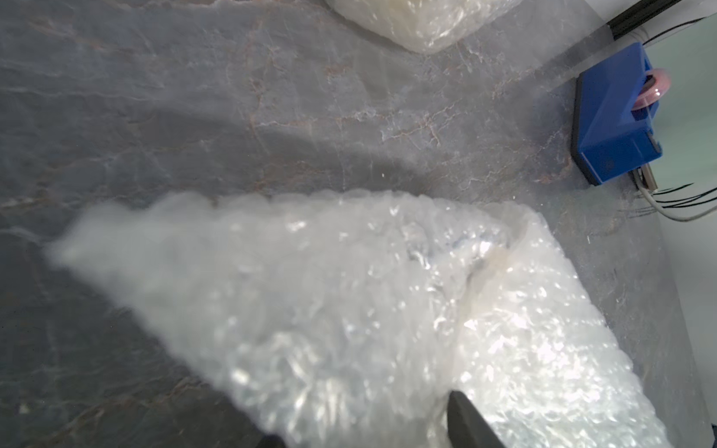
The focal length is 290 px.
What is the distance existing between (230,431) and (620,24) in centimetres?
81.9

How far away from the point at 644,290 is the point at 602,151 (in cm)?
21.6

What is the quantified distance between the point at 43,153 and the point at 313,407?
4.25 inches

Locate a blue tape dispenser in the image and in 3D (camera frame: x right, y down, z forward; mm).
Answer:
(613, 113), at (277, -112, 300)

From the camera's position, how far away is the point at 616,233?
349 millimetres

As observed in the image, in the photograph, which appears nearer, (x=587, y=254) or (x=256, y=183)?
(x=256, y=183)

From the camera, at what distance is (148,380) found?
0.096 m

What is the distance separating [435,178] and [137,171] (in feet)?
0.490

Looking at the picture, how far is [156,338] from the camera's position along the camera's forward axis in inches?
3.90

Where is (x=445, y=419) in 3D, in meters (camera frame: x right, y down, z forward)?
(0.028, 0.059, 0.089)

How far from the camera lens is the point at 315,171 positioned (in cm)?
14.2

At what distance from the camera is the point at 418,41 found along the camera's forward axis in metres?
0.139

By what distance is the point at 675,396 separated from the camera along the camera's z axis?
1.163 ft

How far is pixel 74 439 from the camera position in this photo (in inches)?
3.36

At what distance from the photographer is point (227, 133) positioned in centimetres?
12.5

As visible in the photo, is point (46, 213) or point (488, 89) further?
point (488, 89)

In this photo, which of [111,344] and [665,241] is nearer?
[111,344]

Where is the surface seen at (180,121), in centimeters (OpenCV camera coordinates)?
(-6.7, -3.6, 11.7)
